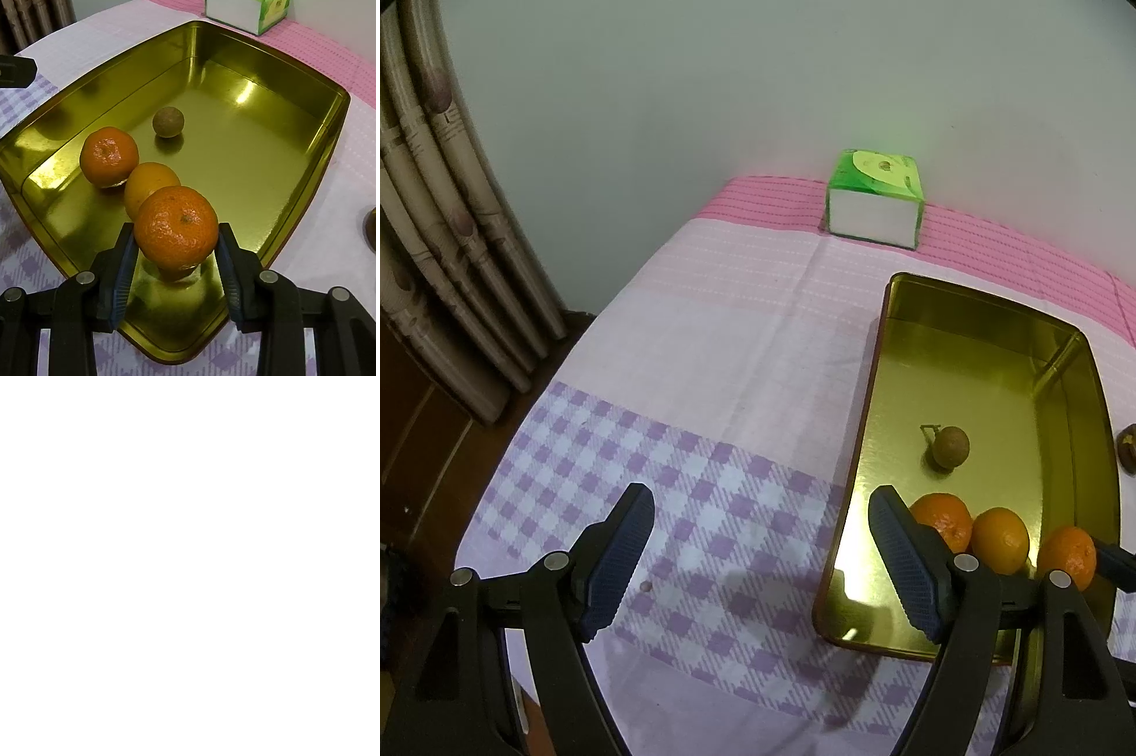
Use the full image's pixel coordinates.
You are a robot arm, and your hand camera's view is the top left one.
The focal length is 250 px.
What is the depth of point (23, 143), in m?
0.160
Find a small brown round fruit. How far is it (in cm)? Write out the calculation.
Pixel: (168, 121)
Endpoints: (152, 127), (184, 117)
Apparent size = sqrt((184 - 152)^2 + (127 - 117)^2) = 34 px
True size ≈ 2.6 cm
Distance from the camera = focal length * true size / apparent size = 250 * 2.6 / 34 = 19.1 cm
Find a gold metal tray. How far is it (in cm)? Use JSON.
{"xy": [319, 171], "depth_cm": 13.3}
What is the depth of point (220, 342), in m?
0.119
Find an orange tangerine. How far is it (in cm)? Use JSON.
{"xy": [176, 225], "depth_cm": 10.1}
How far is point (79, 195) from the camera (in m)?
0.174
